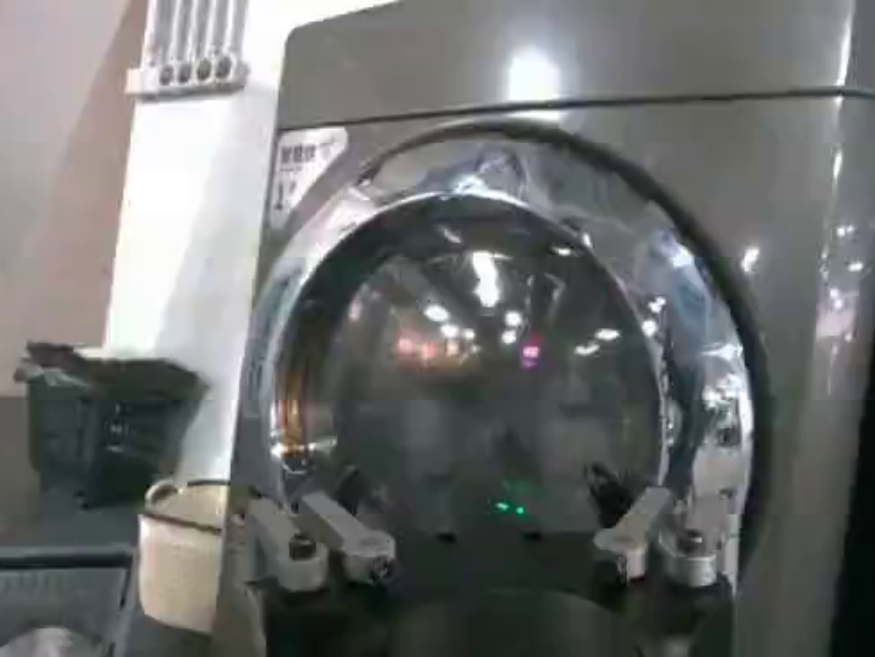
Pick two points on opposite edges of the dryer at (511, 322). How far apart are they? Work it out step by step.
Real size: about 61.1 cm
Opposite edges: (255, 299), (867, 356)
Apparent size = sqrt((867 - 255)^2 + (356 - 299)^2) = 615 px
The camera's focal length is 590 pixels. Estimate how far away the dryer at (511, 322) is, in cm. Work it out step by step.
Depth = focal length * real size / apparent size = 590 * 61.1 / 615 = 58.6 cm
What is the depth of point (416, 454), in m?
0.630
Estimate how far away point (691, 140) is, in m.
0.507
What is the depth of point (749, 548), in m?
0.476
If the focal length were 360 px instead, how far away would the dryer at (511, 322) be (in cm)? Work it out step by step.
Depth = focal length * real size / apparent size = 360 * 61.1 / 615 = 35.8 cm
